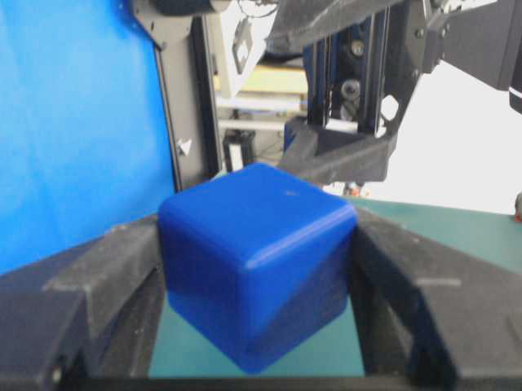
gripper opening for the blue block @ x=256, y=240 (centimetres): 5.4
